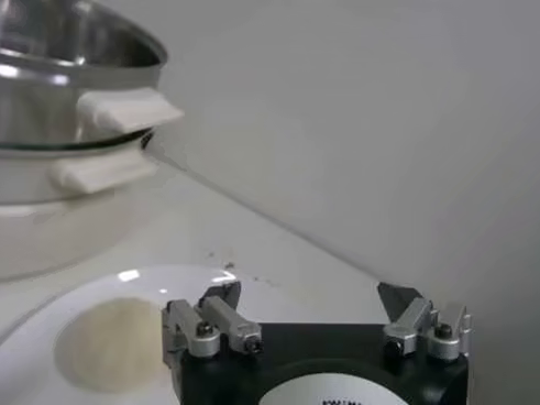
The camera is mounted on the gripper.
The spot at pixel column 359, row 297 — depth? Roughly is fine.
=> 51 centimetres.
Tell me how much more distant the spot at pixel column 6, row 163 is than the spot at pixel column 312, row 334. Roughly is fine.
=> 13 centimetres.
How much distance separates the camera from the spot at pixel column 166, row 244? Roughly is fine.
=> 45 centimetres.
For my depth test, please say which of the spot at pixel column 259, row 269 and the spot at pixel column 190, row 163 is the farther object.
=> The spot at pixel column 190, row 163.
